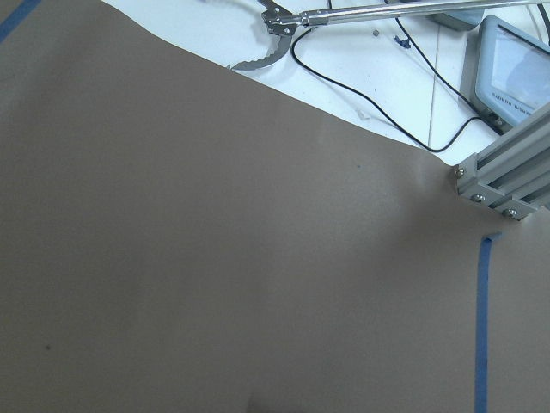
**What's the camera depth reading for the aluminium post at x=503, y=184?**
31.9 centimeters

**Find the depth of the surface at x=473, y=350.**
28.7 centimeters

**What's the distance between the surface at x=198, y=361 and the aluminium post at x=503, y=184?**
26.5 centimeters

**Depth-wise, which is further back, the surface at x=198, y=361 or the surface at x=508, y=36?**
The surface at x=508, y=36

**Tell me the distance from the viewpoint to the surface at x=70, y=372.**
20.9 centimeters

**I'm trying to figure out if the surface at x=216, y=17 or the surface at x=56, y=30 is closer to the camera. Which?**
The surface at x=56, y=30

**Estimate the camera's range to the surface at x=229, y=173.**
28.7 centimeters

